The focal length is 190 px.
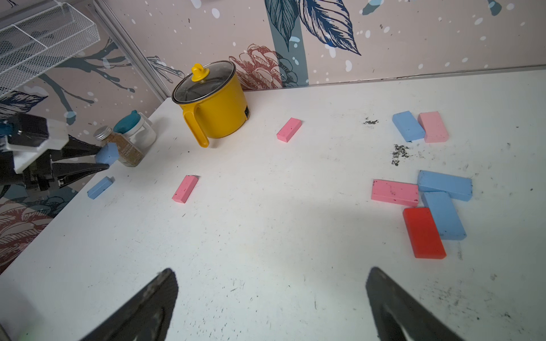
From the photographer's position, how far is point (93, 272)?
1.259 ft

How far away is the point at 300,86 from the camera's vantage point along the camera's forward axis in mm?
607

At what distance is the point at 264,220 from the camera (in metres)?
0.343

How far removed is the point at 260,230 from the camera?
334 millimetres

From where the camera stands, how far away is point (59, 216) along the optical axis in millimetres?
531

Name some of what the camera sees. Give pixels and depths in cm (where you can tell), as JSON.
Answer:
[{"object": "red block", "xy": [423, 232], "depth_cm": 25.2}, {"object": "teal-lidded jar", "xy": [134, 129], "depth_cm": 55.6}, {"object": "blue block", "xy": [444, 185], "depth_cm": 27.8}, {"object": "pink block", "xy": [395, 192], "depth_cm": 29.2}, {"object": "spice jar", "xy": [122, 147]}]

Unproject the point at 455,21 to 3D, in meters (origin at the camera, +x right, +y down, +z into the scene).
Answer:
(0.373, -0.277, 0.386)

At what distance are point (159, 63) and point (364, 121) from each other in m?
0.769

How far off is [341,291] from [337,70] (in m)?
0.503

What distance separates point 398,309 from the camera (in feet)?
0.239

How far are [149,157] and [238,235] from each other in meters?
0.409

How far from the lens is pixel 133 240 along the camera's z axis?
0.403 meters

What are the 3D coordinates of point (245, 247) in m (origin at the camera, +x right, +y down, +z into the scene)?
(-0.044, 0.124, 0.324)

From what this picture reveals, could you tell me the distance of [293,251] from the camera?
298mm

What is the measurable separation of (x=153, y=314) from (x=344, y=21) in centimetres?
57.6

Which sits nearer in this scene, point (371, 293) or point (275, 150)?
point (371, 293)

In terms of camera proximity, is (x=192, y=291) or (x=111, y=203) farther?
(x=111, y=203)

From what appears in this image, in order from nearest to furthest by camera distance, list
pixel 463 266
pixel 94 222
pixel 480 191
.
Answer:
pixel 463 266, pixel 480 191, pixel 94 222
